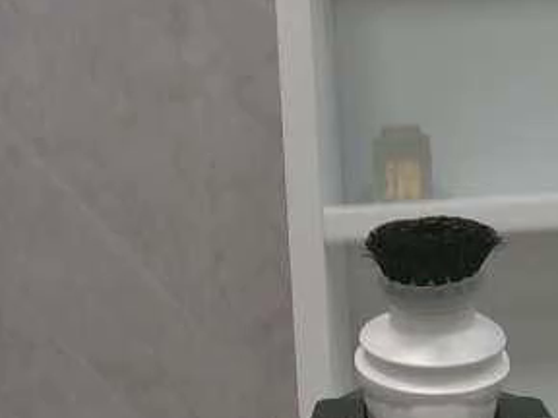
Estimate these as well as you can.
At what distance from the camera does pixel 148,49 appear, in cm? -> about 51.2 centimeters
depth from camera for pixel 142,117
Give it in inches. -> about 20.1 inches
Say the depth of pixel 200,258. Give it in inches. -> about 19.7 inches
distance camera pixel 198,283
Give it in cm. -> about 50.0 centimeters
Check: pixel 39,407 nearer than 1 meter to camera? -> yes
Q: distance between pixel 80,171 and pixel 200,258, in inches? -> about 3.9 inches
